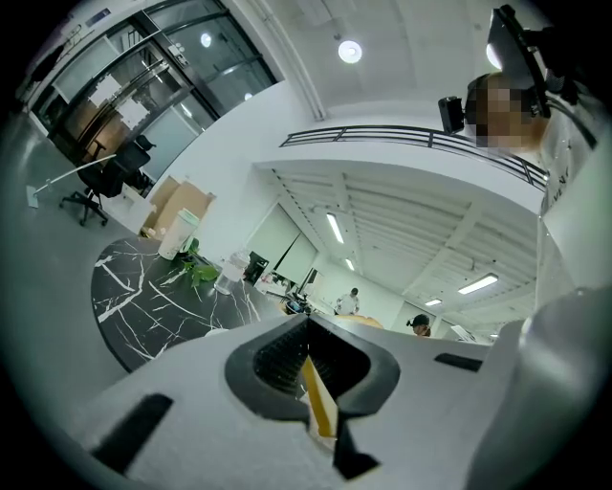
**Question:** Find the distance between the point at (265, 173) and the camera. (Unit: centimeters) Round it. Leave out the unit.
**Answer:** 333

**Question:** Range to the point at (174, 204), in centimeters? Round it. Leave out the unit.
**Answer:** 203

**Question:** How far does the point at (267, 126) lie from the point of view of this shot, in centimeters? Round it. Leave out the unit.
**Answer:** 280

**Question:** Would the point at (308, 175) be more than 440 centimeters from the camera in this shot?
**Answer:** No.

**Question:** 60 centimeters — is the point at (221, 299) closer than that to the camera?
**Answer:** Yes.

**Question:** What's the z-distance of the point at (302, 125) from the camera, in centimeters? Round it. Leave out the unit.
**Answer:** 343

